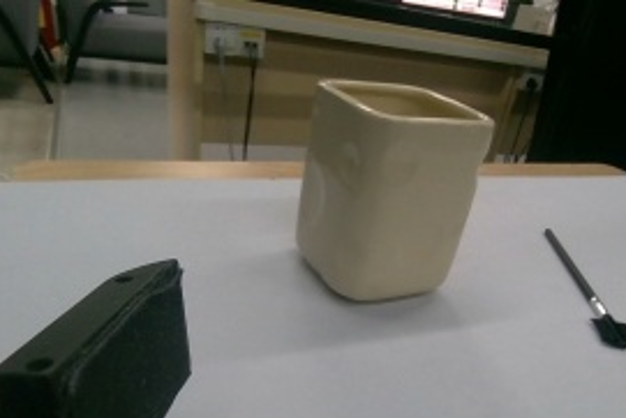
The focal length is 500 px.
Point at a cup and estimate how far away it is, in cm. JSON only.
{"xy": [400, 142], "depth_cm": 23.5}
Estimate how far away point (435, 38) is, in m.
1.657
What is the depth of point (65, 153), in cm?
225.4
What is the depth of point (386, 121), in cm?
23.0
